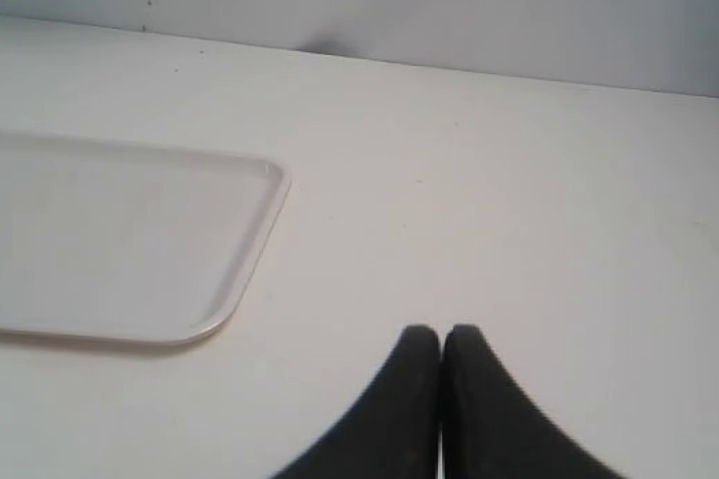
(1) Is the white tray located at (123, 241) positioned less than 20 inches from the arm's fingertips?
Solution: yes
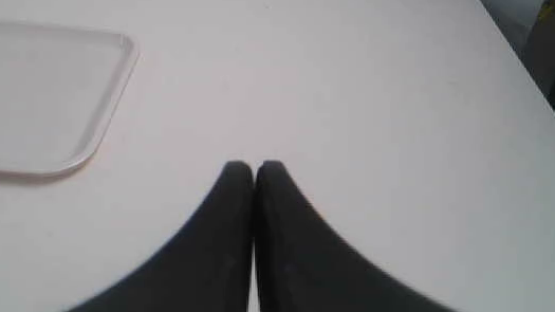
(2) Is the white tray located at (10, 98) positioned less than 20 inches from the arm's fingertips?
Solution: yes
